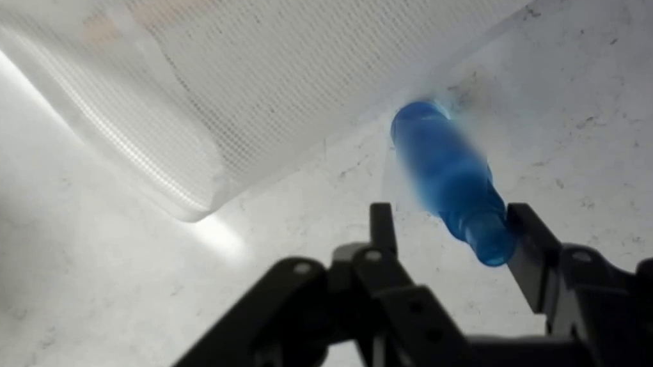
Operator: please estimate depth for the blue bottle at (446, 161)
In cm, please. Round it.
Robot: The distance from the camera to the blue bottle at (446, 161) is 18 cm.
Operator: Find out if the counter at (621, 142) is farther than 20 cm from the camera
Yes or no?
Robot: Yes.
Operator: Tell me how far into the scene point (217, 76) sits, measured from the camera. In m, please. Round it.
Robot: Point (217, 76) lies at roughly 0.25 m from the camera.
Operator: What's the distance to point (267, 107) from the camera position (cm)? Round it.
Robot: The distance between the lens and point (267, 107) is 25 cm.
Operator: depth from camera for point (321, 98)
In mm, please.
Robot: Seen from the camera, point (321, 98) lies at a depth of 252 mm.
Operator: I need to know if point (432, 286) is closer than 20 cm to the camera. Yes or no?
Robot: No.
